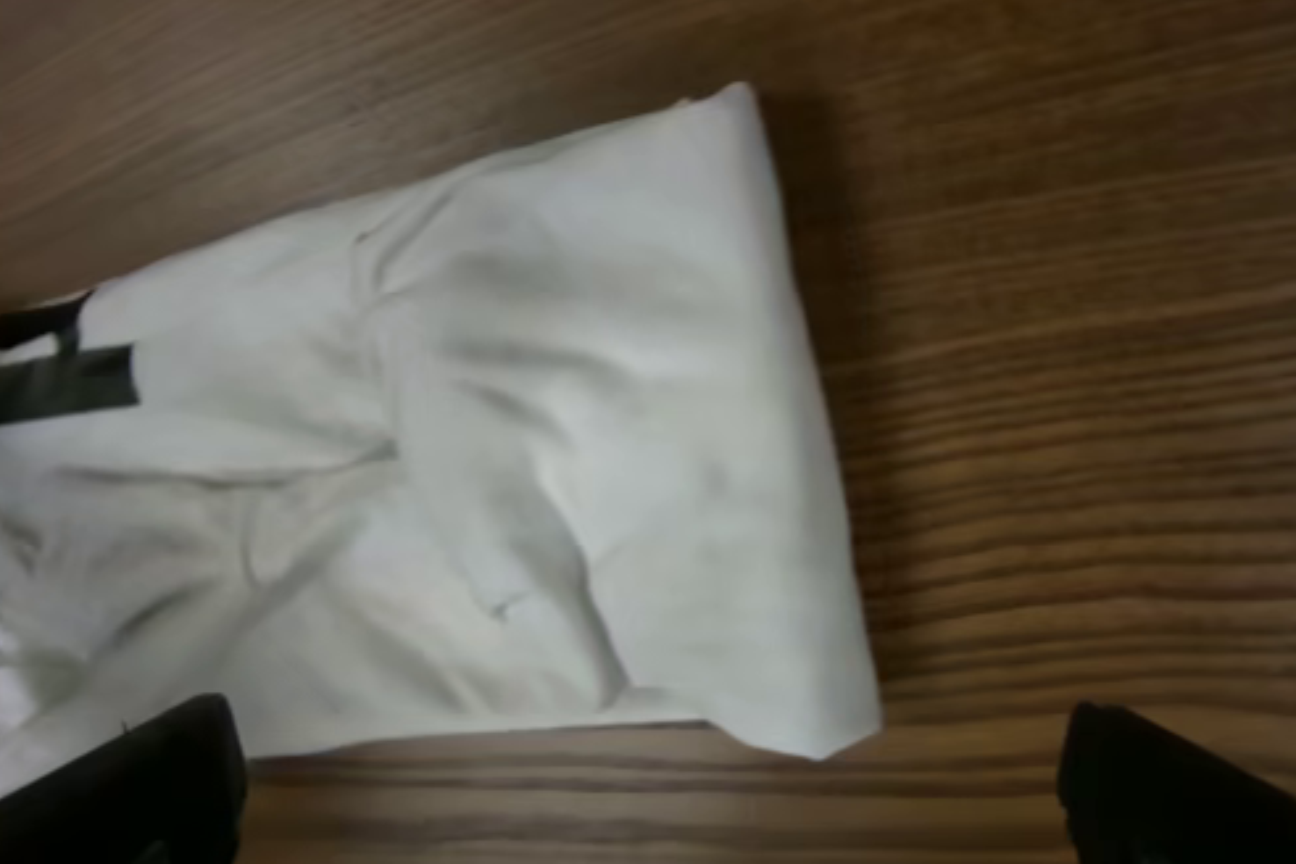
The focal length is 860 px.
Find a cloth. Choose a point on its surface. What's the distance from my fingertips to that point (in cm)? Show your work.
Where the fingertips would meet: pixel (666, 741), depth ≈ 9.5 cm
Cloth: pixel (388, 478), depth ≈ 25.8 cm
Forward = object depth − fingertip depth = 25.8 − 9.5 = 16.3 cm
Right of the fingertips ≈ -8.4 cm
Down from the fingertips ≈ -1.9 cm
Total distance = √(forward² + right² + down²) = √(16.3² + (-8.4)² + (-1.9)²) = 18.4 cm
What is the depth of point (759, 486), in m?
0.203
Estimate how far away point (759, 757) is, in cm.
26.2
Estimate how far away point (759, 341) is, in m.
0.194
